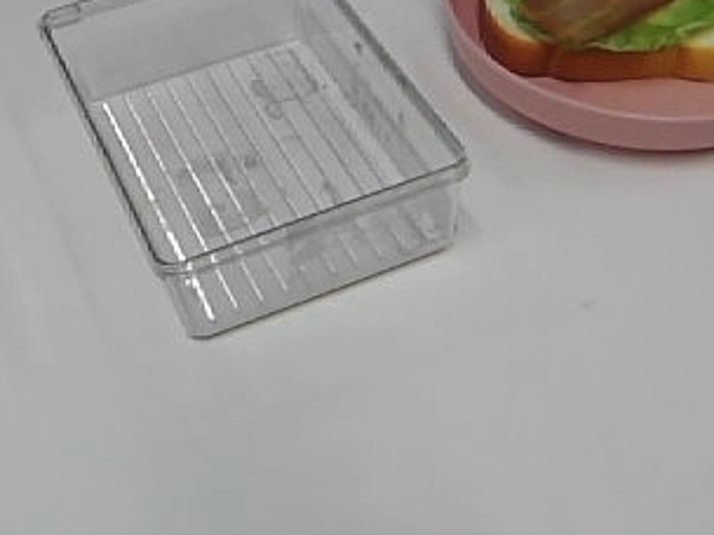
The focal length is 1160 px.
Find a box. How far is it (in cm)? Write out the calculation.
Pixel: (285, 170)
Opposite edges: (120, 189), (391, 60)
Size in pixels = sqrt((391 - 120)^2 + (189 - 60)^2) = 300 px
Physical size: about 13.8 cm
Depth = focal length * physical size / size in pixels = 1160 * 13.8 / 300 = 53.4 cm
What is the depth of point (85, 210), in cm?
52.6
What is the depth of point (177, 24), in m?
0.57
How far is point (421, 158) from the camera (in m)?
0.52
